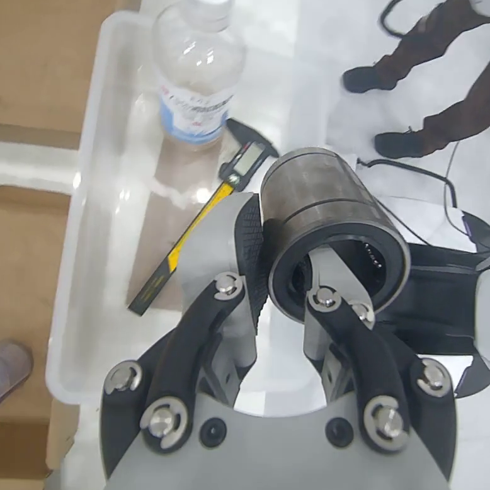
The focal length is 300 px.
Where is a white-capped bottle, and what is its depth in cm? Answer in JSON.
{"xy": [199, 56], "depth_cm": 20.2}
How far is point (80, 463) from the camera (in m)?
0.268
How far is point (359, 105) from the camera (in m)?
1.302
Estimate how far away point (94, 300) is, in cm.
27.9
